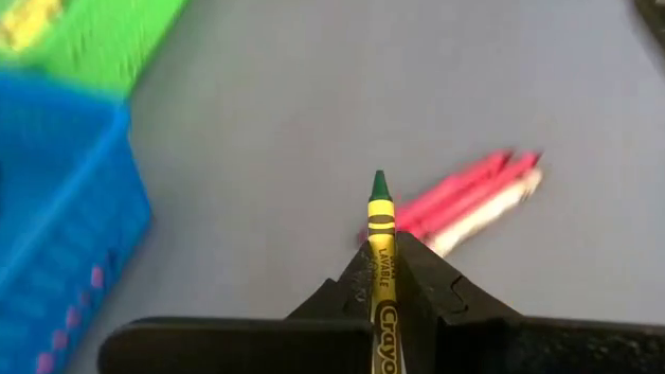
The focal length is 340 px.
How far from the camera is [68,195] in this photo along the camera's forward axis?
0.298ft

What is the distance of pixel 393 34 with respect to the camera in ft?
0.723

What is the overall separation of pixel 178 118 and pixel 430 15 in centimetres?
17.6

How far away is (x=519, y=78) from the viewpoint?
20.4 centimetres

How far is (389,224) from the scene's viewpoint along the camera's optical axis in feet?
0.334

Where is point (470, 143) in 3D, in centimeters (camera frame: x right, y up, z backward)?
(7.2, 2.3, -17.8)

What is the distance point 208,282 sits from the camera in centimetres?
13.7

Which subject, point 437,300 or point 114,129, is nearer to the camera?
point 437,300

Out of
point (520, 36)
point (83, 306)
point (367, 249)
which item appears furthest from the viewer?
point (520, 36)

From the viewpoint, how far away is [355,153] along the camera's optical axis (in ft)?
0.565

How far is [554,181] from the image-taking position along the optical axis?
0.551ft

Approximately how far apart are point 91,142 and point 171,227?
0.147 feet

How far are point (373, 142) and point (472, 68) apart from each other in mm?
87

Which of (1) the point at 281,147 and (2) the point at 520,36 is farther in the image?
(2) the point at 520,36

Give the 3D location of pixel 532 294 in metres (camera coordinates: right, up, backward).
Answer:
(0.083, -0.044, -0.139)

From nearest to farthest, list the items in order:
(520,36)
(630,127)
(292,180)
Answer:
(292,180) → (630,127) → (520,36)

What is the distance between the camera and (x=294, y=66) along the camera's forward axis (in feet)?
0.665

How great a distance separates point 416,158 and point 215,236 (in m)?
0.102

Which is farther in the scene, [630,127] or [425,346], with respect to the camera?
[630,127]

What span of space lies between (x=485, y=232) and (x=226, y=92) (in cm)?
15.1

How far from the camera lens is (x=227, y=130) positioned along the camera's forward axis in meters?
0.177

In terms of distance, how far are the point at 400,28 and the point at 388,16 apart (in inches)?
0.55

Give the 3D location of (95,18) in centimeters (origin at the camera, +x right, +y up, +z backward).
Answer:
(-9.9, 7.1, -14.4)
